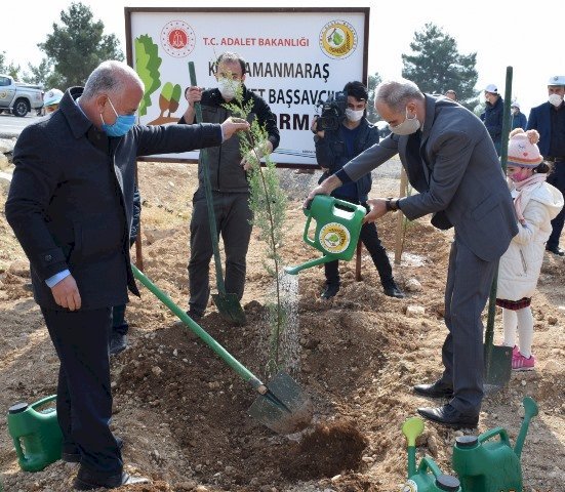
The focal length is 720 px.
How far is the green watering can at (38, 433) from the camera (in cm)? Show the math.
Edges: (38, 400), (37, 471)
Actual size ≈ 36.3 cm
Apparent size = √((38 - 37)² + (471 - 400)²) = 71 px
Depth = focal length · actual size / apparent size = 720 · 36.3 / 71 = 368.1 cm
